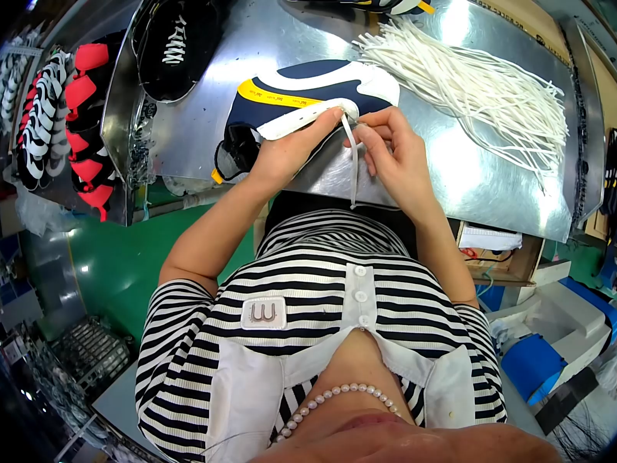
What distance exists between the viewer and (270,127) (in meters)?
0.223

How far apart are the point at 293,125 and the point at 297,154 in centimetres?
3.2

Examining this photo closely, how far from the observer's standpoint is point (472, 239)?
46.0 cm

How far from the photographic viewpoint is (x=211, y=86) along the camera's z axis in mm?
359

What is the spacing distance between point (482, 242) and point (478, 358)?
0.393m

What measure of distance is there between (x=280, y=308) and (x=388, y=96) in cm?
26.2

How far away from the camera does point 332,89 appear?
0.225 metres

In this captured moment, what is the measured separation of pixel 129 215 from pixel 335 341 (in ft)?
1.800

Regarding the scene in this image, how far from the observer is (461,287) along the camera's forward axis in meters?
0.279

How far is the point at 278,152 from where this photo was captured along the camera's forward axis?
0.237 m

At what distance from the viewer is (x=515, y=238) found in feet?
1.428

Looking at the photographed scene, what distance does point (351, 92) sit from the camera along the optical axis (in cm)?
23.1

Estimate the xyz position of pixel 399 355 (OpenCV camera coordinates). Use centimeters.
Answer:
(7.4, 10.3, 16.6)

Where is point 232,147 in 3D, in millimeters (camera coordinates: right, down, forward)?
(-95, -102, 268)

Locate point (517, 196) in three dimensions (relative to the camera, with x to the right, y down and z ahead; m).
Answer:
(0.401, -0.063, 0.321)

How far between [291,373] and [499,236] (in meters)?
0.571

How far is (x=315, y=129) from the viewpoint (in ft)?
0.774

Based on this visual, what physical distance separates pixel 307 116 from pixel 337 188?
173mm
